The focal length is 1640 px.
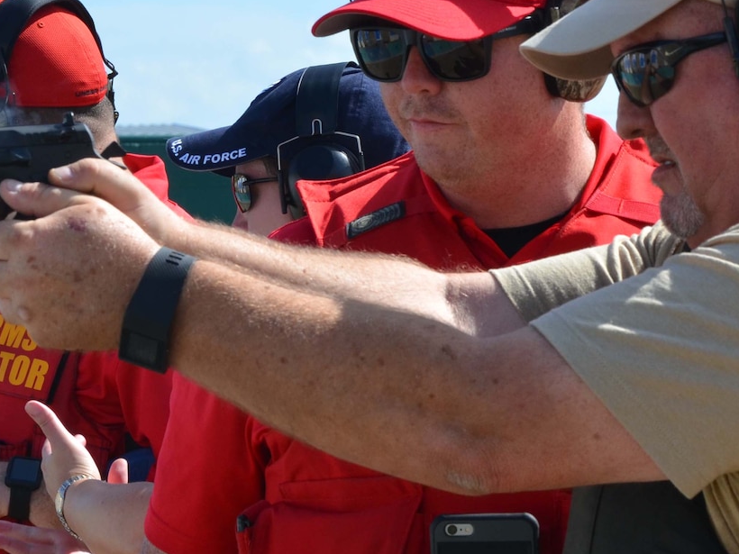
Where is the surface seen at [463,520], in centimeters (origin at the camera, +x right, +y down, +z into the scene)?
(13, 32, 220)

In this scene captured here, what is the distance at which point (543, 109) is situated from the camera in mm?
2559

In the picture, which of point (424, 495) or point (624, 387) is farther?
point (424, 495)

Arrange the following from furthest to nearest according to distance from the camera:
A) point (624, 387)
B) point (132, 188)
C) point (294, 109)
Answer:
point (294, 109) > point (132, 188) > point (624, 387)

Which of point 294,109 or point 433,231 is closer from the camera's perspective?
point 433,231

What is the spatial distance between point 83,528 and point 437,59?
43.8 inches

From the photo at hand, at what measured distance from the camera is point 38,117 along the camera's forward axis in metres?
3.64

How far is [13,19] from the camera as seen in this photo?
3652mm

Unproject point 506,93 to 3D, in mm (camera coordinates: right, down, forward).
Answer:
(215, -287, 2542)

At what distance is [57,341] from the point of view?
1.82 m

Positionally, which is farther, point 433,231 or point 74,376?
point 74,376

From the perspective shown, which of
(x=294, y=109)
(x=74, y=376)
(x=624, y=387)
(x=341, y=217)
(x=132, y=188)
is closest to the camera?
(x=624, y=387)

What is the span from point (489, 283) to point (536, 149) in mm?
558

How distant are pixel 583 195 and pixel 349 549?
28.1 inches

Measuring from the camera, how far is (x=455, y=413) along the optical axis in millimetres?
1669

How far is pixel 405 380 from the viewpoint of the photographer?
5.53 ft

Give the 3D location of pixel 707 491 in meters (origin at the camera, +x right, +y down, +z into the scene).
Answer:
(0.36, 0.23, 1.76)

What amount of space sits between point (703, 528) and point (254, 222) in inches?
105

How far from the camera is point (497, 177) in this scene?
8.44 feet

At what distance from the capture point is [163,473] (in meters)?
2.57

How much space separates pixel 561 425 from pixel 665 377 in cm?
12

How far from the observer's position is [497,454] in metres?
1.67

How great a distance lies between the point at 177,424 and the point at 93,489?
527 mm
